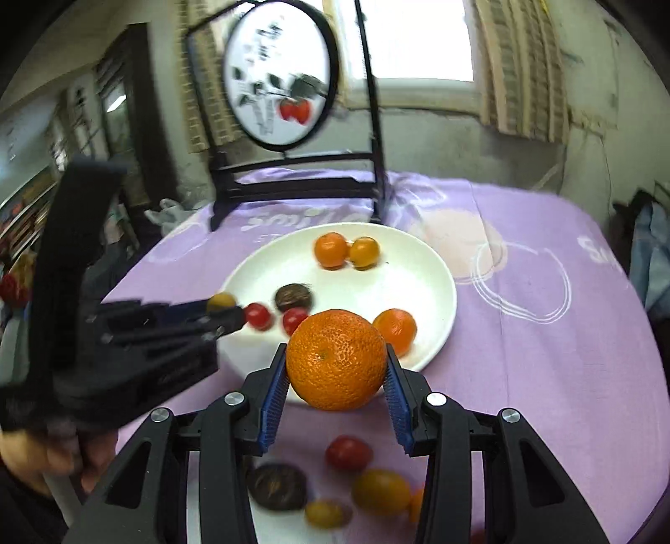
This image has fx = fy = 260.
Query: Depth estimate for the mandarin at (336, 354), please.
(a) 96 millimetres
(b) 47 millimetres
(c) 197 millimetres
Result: (a) 96 millimetres
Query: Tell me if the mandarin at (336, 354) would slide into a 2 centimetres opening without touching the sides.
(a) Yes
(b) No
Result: (b) No
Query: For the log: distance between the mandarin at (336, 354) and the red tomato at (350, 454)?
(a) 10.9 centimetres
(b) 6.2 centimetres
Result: (a) 10.9 centimetres
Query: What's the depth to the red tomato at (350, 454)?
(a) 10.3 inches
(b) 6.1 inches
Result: (b) 6.1 inches
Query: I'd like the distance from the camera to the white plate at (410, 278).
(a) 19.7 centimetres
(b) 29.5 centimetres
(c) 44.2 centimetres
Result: (b) 29.5 centimetres
